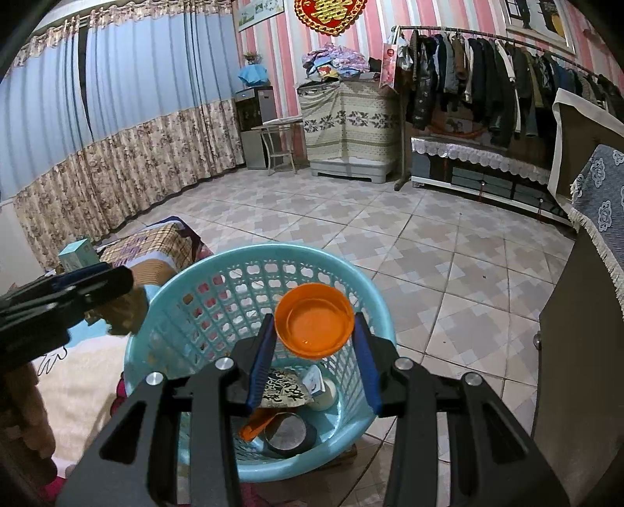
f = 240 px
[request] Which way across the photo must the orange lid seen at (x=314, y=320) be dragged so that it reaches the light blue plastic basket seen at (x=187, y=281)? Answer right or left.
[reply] left
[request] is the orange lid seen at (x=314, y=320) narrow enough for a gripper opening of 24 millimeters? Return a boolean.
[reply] false
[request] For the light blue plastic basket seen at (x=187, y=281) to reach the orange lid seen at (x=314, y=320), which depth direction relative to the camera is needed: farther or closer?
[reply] closer
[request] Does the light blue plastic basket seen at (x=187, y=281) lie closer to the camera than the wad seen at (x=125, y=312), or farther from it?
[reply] farther
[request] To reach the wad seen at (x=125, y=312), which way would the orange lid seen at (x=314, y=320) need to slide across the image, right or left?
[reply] left
